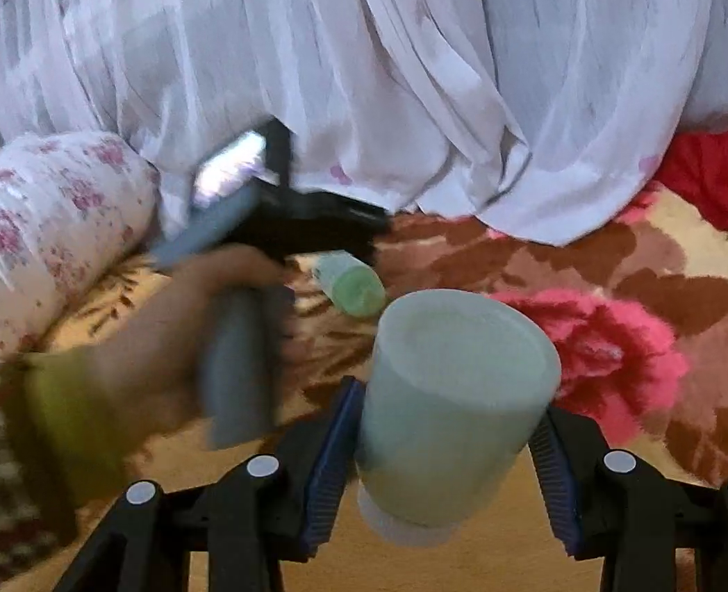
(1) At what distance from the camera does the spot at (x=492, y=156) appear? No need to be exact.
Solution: That's 45 cm.
